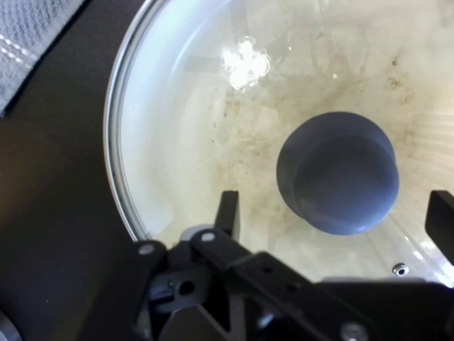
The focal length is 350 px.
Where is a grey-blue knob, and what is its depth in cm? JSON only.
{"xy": [338, 180], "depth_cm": 16.8}
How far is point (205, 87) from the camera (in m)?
0.26
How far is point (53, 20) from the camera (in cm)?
24.6
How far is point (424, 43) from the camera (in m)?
0.25
